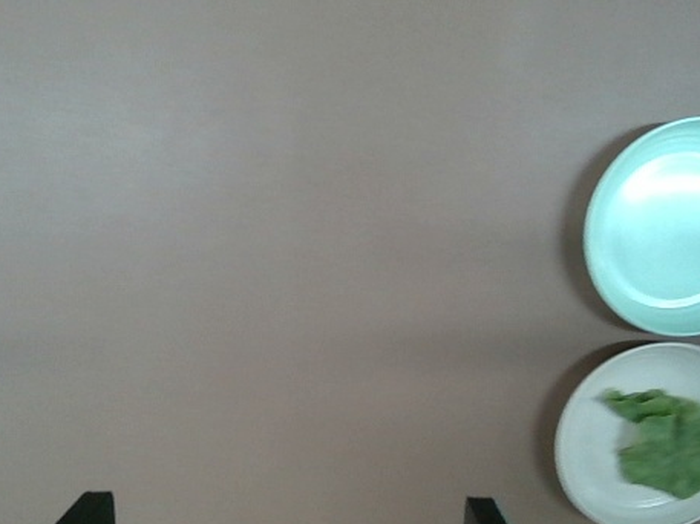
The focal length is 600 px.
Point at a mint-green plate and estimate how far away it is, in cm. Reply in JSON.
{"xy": [696, 218], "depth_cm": 54.8}
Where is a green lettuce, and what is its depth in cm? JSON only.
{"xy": [682, 448], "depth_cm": 58.2}
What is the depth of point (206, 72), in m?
0.527
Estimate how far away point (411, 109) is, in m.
0.536
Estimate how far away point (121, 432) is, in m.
0.588
